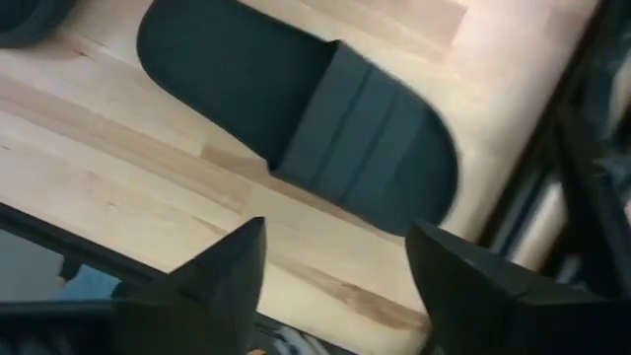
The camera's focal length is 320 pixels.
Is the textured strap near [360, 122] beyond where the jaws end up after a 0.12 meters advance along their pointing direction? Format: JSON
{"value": false}
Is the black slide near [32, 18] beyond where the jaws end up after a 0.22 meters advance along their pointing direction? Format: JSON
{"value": false}
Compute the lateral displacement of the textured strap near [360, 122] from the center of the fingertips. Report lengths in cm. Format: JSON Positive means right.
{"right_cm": 1.5}
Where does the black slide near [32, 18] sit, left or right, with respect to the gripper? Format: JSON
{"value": "left"}
